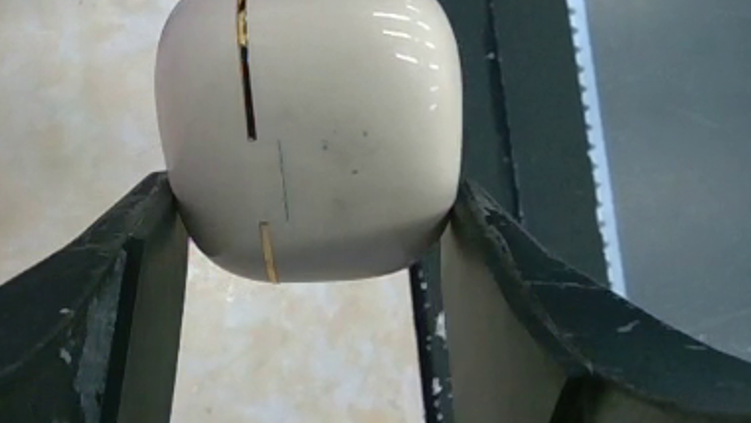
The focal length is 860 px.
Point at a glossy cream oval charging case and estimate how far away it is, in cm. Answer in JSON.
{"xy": [305, 52], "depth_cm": 11.3}
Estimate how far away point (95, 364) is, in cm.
8.7
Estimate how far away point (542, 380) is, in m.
0.08
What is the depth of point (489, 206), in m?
0.13
